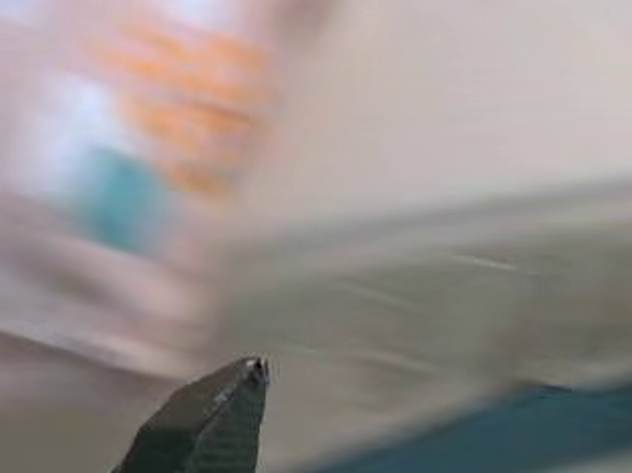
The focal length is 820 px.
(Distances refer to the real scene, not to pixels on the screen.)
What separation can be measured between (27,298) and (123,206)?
65 millimetres

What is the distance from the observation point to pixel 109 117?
440mm

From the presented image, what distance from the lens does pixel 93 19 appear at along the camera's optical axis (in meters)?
0.467

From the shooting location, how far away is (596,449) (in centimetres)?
83.6

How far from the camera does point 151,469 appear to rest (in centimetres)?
8.2

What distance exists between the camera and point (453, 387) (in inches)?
26.35

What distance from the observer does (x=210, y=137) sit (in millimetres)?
461

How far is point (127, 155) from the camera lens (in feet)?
1.423

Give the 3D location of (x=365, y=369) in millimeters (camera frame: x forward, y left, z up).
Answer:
(606, -40, -103)

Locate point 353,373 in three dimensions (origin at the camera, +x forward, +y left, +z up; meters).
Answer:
(0.606, -0.031, -0.105)

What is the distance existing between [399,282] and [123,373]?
0.198 meters

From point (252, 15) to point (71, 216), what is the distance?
0.174m

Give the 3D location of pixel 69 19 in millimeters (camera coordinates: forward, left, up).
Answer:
(465, 129, 116)

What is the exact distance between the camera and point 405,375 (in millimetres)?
628

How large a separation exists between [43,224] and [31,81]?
78mm

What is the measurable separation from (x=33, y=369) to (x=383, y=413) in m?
0.309

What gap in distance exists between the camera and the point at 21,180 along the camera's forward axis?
42.4cm
